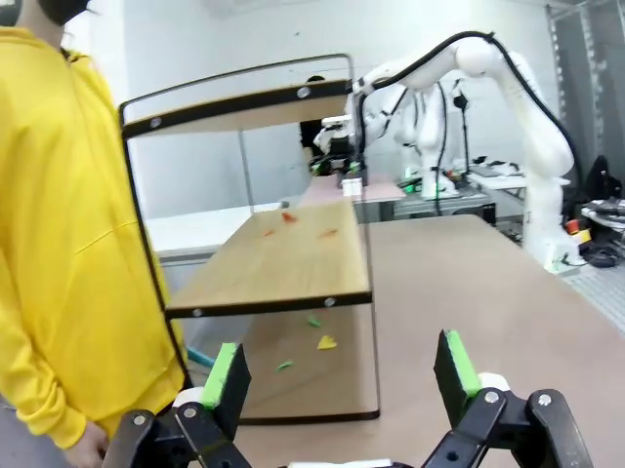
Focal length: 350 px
Can you tell how far the shelf located at [274, 259] is from the camera? [feet]
Answer:
1.4 feet
In this photo, does the surface at [335, 35] lie less than 16 feet from the point the shot was taken from? True or false?
Answer:
true
The surface at [307, 101] vs the surface at [231, 219], which is nearer the lens?
Answer:
the surface at [307, 101]
Is the surface at [318, 197] farther from the camera than the surface at [454, 123], or is it the other way around?
Answer:
the surface at [454, 123]
What is the distance between the camera and the surface at [335, 23]? [feet]
Answer:
10.0 feet
